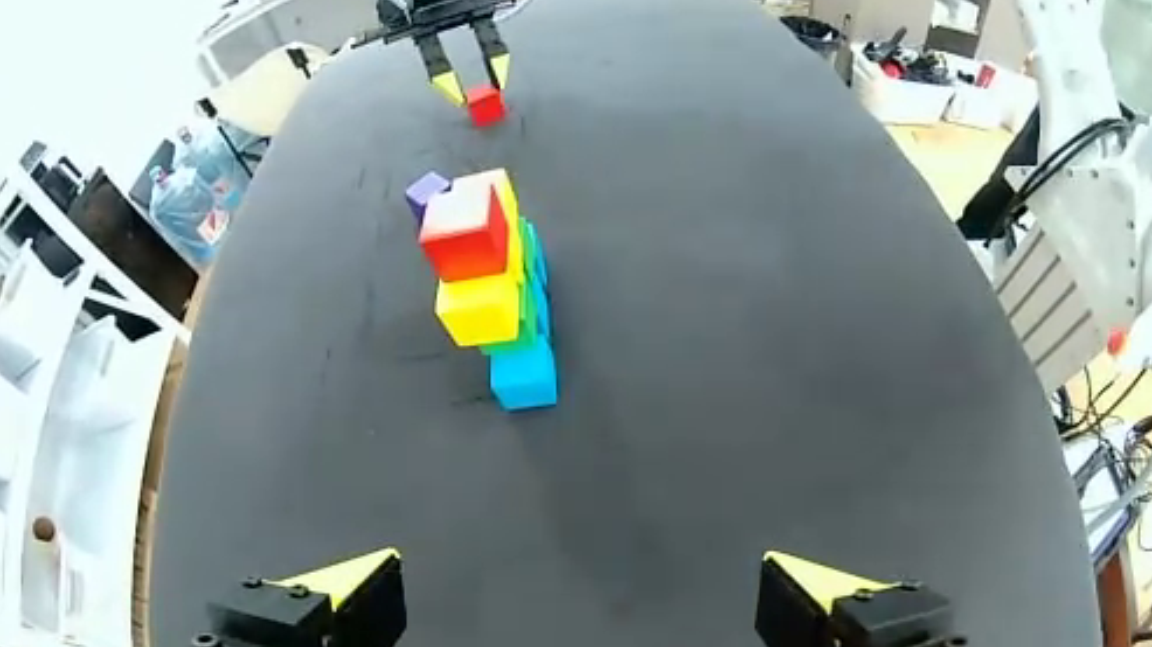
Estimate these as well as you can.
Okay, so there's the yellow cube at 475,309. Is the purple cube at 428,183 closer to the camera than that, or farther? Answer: Farther
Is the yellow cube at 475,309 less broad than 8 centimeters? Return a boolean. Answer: True
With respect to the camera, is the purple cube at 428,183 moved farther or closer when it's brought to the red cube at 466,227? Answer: Closer
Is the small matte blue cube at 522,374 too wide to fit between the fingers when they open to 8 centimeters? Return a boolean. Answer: False
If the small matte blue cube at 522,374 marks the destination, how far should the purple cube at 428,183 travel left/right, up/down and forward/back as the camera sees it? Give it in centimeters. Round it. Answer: 9 centimeters to the right, 15 centimeters down, 9 centimeters back
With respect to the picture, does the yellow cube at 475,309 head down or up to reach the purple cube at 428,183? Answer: Up
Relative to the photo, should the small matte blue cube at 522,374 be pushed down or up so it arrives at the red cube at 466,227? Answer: Up
